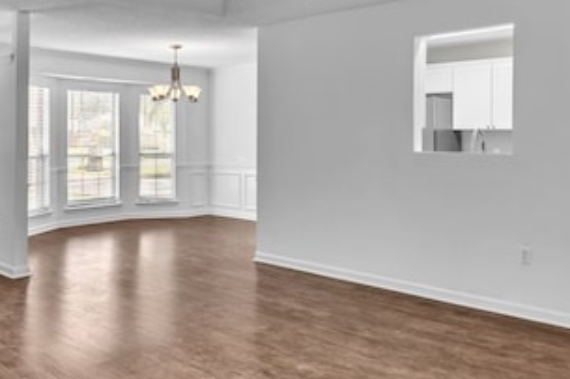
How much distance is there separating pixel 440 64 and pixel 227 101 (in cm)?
390

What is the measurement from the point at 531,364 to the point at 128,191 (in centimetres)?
698

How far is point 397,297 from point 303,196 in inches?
54.6

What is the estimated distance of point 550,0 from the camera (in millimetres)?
4362

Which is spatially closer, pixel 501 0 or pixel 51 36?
pixel 501 0

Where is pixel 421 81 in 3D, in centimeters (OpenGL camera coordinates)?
(117, 95, -520)

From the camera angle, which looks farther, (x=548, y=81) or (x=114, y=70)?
(x=114, y=70)

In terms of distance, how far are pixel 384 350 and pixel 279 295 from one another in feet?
4.58

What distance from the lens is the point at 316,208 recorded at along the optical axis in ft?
19.4

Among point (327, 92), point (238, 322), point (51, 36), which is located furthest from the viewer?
point (51, 36)

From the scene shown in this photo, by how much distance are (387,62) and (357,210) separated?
4.49 ft

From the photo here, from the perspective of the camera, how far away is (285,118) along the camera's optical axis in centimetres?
611

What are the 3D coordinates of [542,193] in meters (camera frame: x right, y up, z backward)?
(1.86, -0.01, -4.55)

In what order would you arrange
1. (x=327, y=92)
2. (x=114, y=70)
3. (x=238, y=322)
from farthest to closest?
(x=114, y=70) → (x=327, y=92) → (x=238, y=322)

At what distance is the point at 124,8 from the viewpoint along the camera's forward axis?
208 inches

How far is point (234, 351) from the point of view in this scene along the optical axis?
382 centimetres

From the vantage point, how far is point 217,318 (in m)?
4.48

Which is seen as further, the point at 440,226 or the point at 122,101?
the point at 122,101

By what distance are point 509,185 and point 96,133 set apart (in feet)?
20.8

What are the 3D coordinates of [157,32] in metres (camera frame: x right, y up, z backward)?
(-1.46, 1.80, -6.56)

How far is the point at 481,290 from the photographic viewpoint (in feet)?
16.1

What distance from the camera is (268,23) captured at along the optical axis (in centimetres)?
600

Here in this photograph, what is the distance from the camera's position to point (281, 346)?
3.95 m
